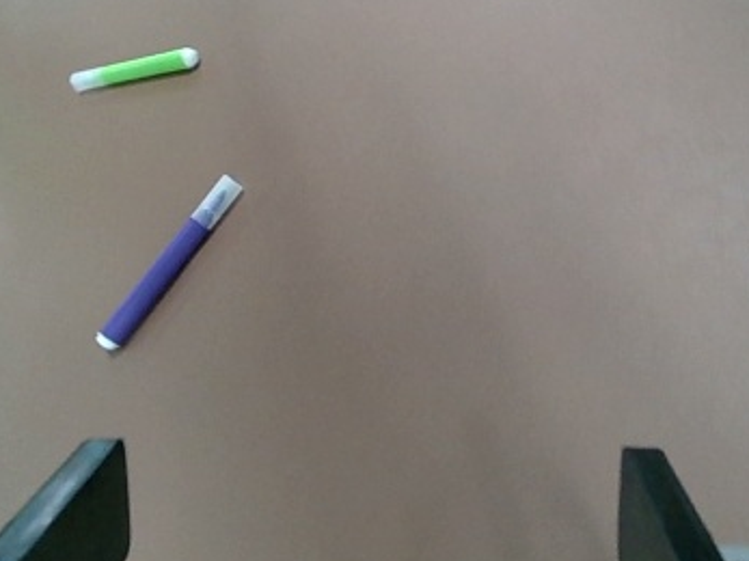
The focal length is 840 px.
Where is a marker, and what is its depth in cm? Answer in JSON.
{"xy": [199, 227], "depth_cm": 53.7}
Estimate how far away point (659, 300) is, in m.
0.385
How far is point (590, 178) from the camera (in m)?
0.435
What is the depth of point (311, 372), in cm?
45.1
